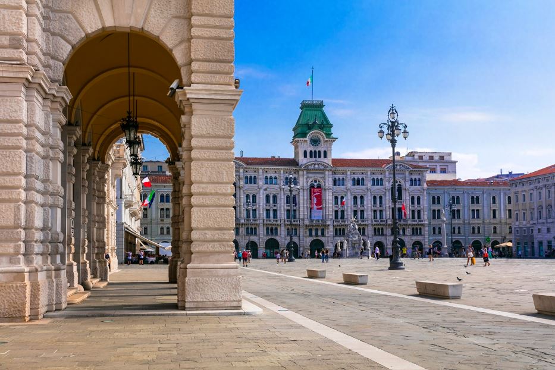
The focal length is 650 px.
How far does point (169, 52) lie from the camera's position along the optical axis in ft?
46.5

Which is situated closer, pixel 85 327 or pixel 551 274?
pixel 85 327

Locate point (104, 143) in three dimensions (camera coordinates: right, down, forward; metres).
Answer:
(-6.55, -1.57, 24.66)

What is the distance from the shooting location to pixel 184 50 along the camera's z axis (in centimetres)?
1412

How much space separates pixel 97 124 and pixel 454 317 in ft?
46.7

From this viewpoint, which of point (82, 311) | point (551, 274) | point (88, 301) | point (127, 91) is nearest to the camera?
point (82, 311)

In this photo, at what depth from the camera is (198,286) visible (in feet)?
43.8

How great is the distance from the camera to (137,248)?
6606 centimetres

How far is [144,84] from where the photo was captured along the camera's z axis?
20.0 metres

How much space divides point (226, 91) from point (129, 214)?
50352 millimetres

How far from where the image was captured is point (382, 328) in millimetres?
11633

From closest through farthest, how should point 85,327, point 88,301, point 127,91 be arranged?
1. point 85,327
2. point 88,301
3. point 127,91

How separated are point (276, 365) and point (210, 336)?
2.52 metres

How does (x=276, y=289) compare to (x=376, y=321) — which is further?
(x=276, y=289)

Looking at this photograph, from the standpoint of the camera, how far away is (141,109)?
22.6 meters

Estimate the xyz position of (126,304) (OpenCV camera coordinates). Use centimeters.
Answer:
(-361, 285, 1551)

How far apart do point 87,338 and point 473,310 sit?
900cm

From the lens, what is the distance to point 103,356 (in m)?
8.60

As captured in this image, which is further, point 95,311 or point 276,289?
point 276,289

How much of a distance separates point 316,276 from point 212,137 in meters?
18.3

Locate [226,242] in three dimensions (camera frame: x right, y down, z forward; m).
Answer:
(-1.06, 1.20, 13.59)

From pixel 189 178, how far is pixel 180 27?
3.33 m

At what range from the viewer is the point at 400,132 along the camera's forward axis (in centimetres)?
3750
